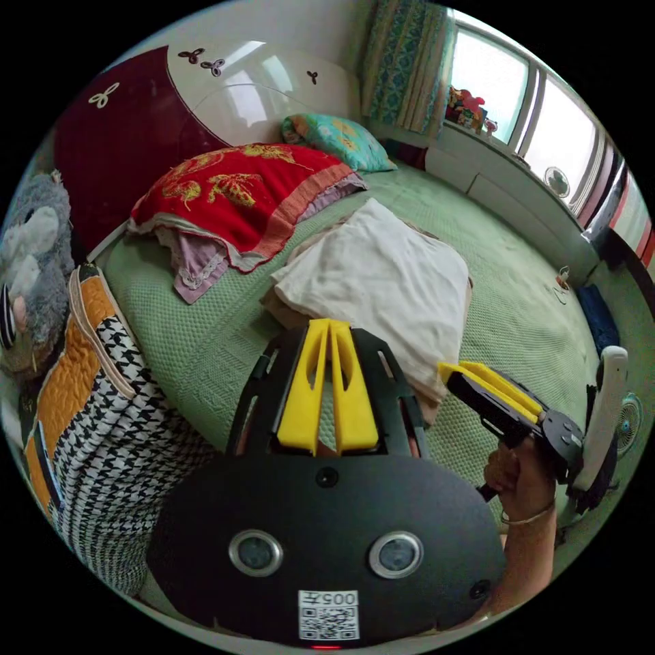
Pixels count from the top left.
### Give me the range from the camera to the spot at (174, 224).
[A] 25.8cm
[B] 83.6cm
[C] 14.3cm
[D] 46.4cm
A

### please estimate depth for the spot at (475, 452)
[A] 13.0cm
[B] 43.3cm
[C] 7.1cm
[D] 23.7cm
D

### The spot at (418, 368) — depth?
[A] 27.3cm
[B] 40.2cm
A

